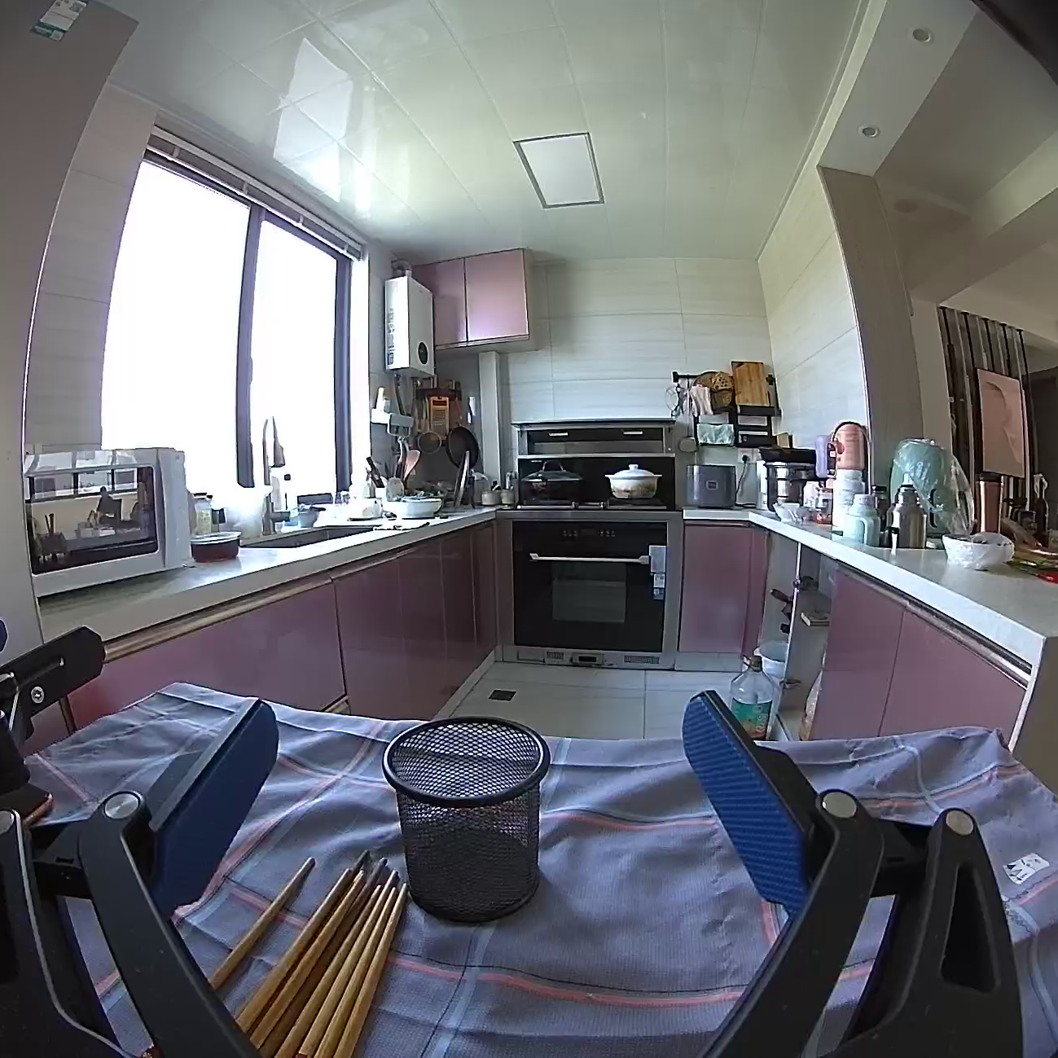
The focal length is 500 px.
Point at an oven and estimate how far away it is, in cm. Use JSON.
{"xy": [594, 581], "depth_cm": 240.6}
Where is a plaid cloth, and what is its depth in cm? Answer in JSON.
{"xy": [644, 931], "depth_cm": 21.2}
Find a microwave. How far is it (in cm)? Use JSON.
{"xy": [106, 515], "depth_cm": 73.7}
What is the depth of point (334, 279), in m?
2.26
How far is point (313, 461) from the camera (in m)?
2.27
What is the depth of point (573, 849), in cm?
29.3
